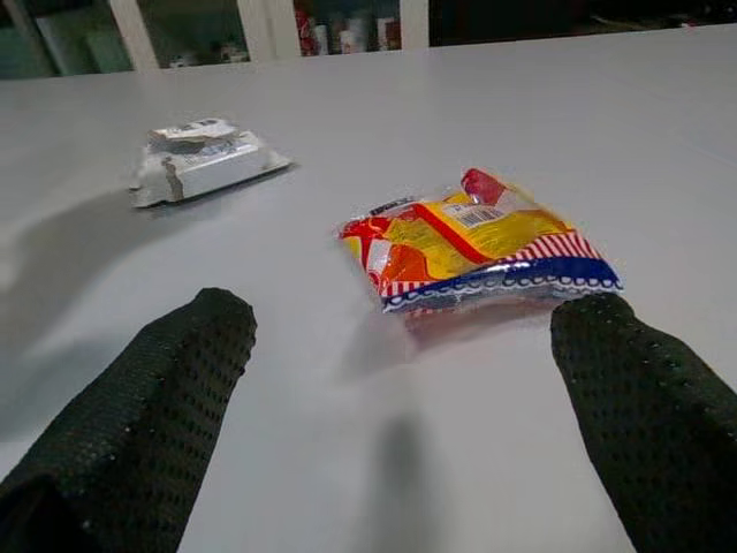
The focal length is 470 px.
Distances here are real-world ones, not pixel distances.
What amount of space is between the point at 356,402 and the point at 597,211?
0.627ft

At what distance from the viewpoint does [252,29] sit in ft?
3.35

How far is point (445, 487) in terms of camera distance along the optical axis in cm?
15.4

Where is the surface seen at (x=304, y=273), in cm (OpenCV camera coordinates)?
(-3.5, 0.2, 25.5)

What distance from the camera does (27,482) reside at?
0.173ft

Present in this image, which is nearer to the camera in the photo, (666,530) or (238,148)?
(666,530)

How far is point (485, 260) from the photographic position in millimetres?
227

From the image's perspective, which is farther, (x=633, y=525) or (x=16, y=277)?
(x=16, y=277)

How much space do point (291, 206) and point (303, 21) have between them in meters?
0.87

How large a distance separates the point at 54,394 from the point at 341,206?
0.19m

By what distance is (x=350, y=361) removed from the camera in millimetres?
203

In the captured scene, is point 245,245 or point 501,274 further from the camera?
point 245,245

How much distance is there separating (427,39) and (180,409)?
42.45 inches

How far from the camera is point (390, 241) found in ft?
0.85

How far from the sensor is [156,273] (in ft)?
0.89

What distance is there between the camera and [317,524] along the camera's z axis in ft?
0.48

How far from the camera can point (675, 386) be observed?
0.217 ft

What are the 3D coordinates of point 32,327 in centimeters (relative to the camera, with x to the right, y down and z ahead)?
(-17.6, 3.0, 24.4)

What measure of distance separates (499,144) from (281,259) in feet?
0.68

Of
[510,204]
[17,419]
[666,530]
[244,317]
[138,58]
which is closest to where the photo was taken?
[666,530]

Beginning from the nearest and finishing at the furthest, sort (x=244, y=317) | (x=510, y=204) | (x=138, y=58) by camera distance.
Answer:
(x=244, y=317) < (x=510, y=204) < (x=138, y=58)

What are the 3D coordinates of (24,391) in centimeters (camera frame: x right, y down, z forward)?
(-15.4, 5.4, 20.9)
